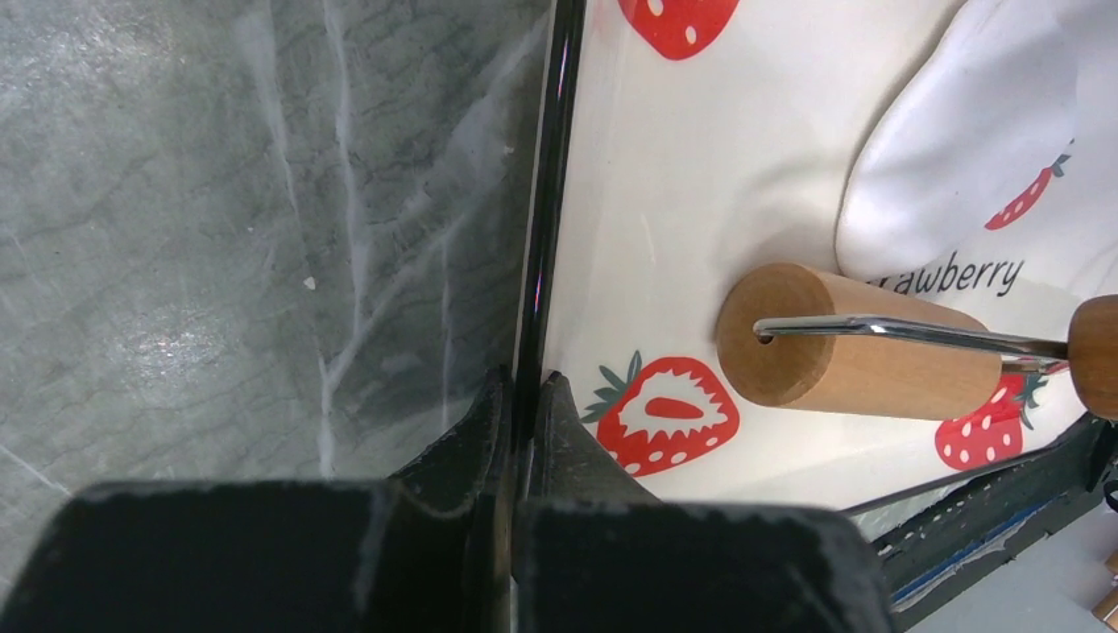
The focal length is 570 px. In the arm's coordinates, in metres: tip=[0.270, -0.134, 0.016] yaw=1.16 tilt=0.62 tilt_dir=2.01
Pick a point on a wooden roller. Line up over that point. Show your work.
Wooden roller: pixel (840, 375)
Spot straight below the gripper: (524, 374)
Gap right in the picture ≈ 0.074 m
Gap up in the picture ≈ 0.003 m
Picture right, in the arm's axes = (cos(yaw), sin(yaw)) = (cos(1.16), sin(1.16)) = (0.399, 0.917)
Picture up, in the arm's axes = (-sin(yaw), cos(yaw)) = (-0.917, 0.399)
Move = gap right × picture right + gap up × picture up = 0.074 × (0.399, 0.917) + 0.003 × (-0.917, 0.399) = (0.027, 0.069) m
New position = tip + move = (0.270, -0.134) + (0.027, 0.069) = (0.297, -0.065) m
Distance to move = √(0.027² + 0.069²) = 0.074 m
Lined up before moving (within 0.02 m)? 0.074 ≥ 0.02, so no
